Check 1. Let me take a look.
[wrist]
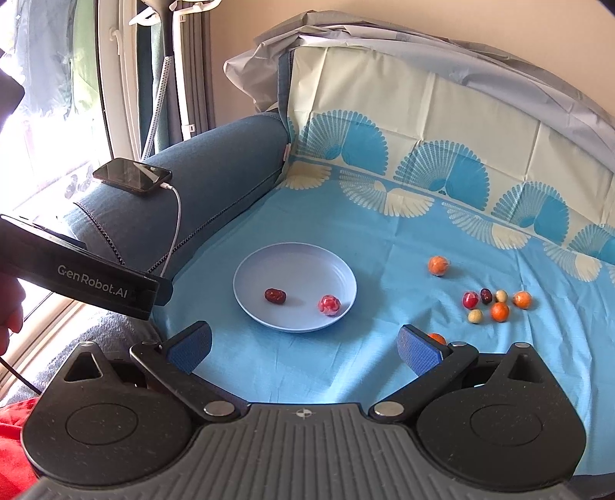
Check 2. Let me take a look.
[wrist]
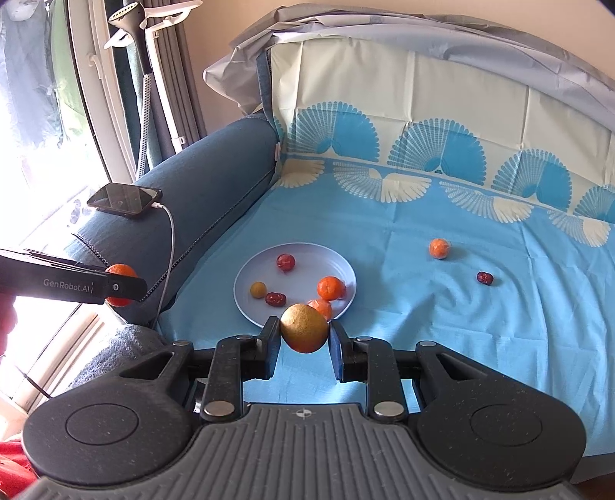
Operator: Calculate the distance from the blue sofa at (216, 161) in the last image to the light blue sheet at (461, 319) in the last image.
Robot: 56.4 centimetres
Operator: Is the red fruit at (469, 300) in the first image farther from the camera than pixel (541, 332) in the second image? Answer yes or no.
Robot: yes
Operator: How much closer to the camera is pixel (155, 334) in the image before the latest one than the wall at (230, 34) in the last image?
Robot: 42.5 centimetres
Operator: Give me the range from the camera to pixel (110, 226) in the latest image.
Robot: 38.9 centimetres
